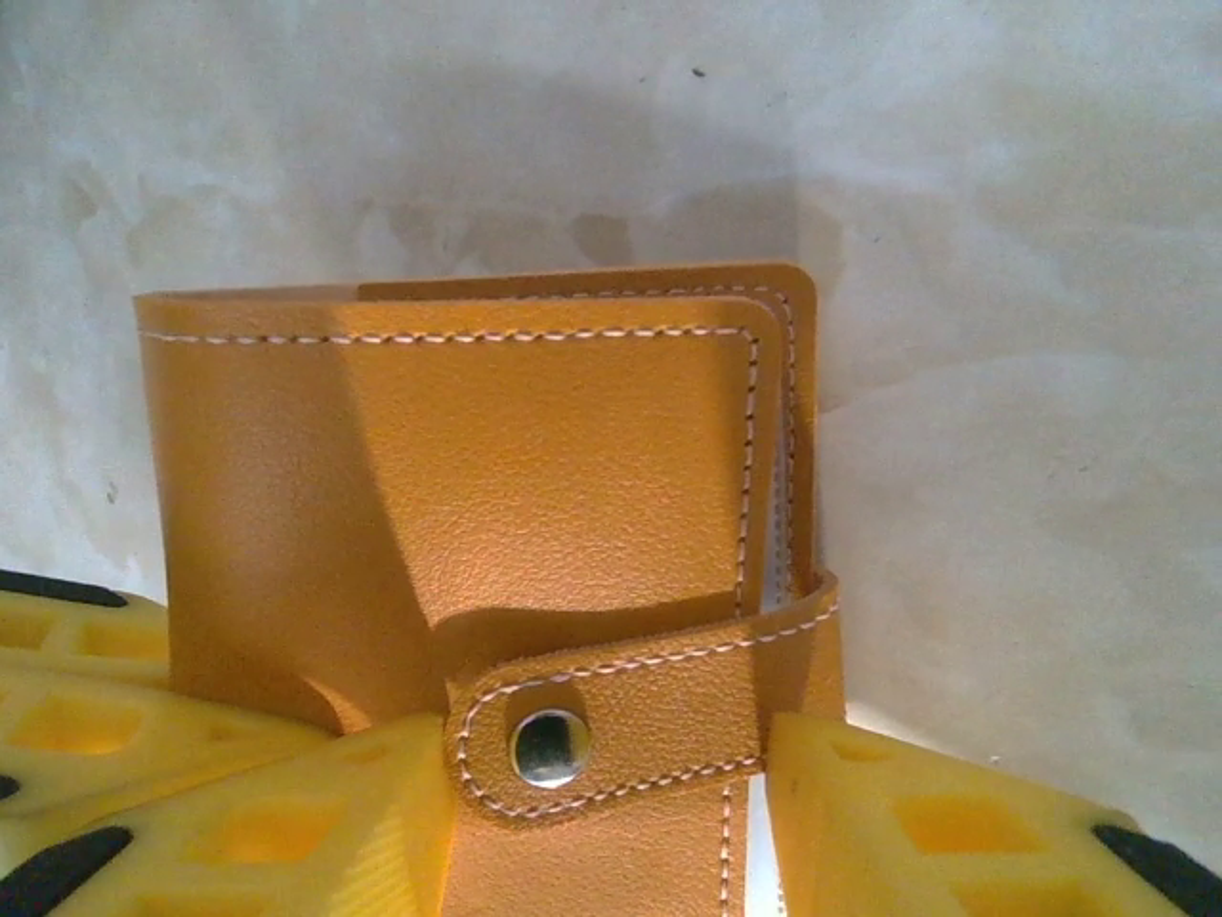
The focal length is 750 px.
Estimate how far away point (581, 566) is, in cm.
8.2
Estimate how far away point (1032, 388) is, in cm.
8.8
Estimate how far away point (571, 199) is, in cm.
11.2
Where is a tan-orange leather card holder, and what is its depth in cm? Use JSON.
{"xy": [499, 501], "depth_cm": 7.9}
